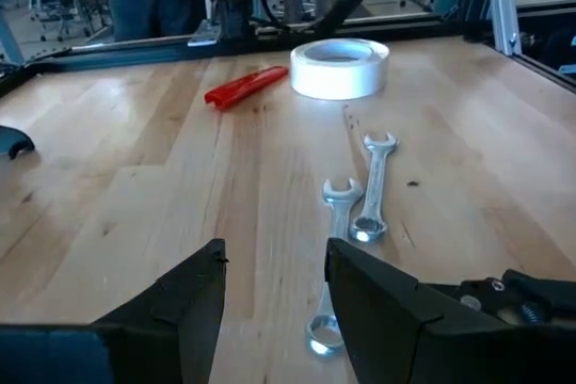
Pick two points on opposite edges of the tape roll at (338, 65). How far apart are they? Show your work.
True span ≈ 10.9 cm
Edge pixels: (290, 69), (386, 69)
Span in the image = 386 - 290 = 96 px
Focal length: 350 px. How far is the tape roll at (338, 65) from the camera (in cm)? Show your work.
Distance = focal length · true span / span in the image = 350 · 10.9 / 96 = 39.7 cm
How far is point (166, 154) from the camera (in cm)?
33.3
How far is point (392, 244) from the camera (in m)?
0.214
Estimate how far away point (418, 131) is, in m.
0.319
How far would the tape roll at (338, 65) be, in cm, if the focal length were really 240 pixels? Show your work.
Distance = focal length · true span / span in the image = 240 · 10.9 / 96 = 27.2 cm
